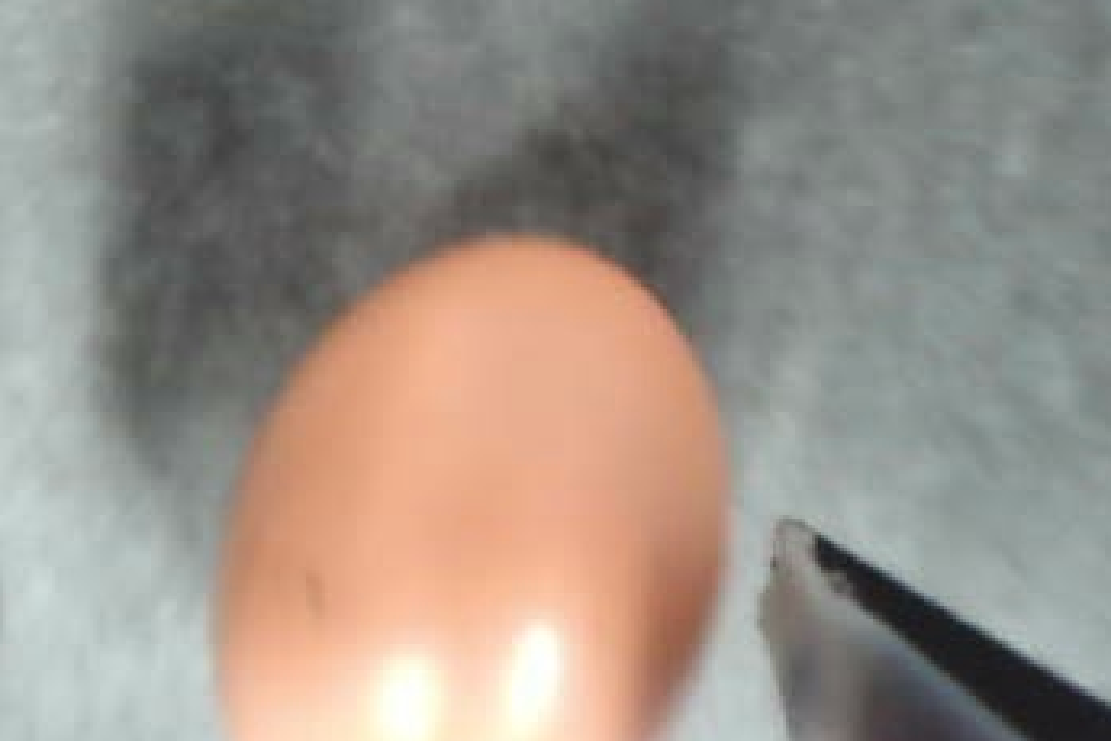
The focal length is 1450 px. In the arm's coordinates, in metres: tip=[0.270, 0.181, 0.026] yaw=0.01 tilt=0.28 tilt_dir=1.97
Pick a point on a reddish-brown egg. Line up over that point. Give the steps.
Reddish-brown egg: at (478, 562)
Going straight down, the gripper lands at: (381, 559)
Offset right in the image ≈ 0.010 m
Offset up in the image ≈ 0.007 m
Image right, in the arm's axes = (cos(yaw), sin(yaw)) = (cos(0.01), sin(0.01)) = (1.000, 0.010)
Image up, in the arm's axes = (-sin(yaw), cos(yaw)) = (-0.010, 1.000)
Move = offset right · image right + offset up · image up = 0.010 · (1.000, 0.010) + 0.007 · (-0.010, 1.000) = (0.010, 0.007) m
Goal = tip + move = (0.270, 0.181) + (0.010, 0.007) = (0.280, 0.188) m
Length of the move = √(0.010² + 0.007²) = 0.012 m
Already lined up (within 0.02 m)? 0.012 < 0.02, so yes
